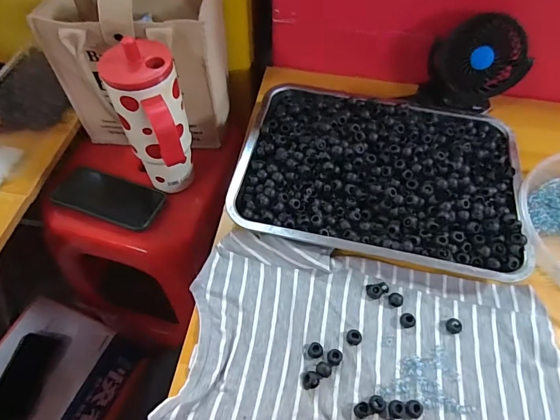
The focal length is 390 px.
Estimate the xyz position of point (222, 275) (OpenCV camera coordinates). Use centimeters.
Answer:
(-6.6, 7.5, 44.5)

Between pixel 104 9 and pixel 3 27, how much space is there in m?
0.435

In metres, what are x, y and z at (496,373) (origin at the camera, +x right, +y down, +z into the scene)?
(0.217, 0.164, 0.396)

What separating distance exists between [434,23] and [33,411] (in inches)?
35.75

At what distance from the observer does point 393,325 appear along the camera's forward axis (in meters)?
0.418

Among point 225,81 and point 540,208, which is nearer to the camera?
point 540,208

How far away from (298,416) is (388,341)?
0.391ft

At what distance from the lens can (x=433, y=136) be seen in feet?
1.706

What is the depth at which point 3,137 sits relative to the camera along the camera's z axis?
2.027 feet

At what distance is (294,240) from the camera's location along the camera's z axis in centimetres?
43.9

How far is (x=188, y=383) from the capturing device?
0.381 meters

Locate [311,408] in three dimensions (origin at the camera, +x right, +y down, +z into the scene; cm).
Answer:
(3.0, 19.0, 37.3)

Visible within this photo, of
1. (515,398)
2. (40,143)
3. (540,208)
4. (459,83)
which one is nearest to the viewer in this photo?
(515,398)

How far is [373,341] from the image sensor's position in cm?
41.0

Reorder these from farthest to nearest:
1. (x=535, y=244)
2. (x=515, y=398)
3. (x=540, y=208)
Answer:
(x=540, y=208) → (x=535, y=244) → (x=515, y=398)

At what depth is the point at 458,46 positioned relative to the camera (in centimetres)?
53.1

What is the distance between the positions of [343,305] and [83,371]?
0.540 metres

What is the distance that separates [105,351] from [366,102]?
644mm

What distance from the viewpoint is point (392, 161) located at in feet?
1.595

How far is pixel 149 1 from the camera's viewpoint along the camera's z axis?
56.4 cm

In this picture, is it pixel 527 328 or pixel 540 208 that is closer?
pixel 527 328

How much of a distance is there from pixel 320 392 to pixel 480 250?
0.231m

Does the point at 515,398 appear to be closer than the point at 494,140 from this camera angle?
Yes
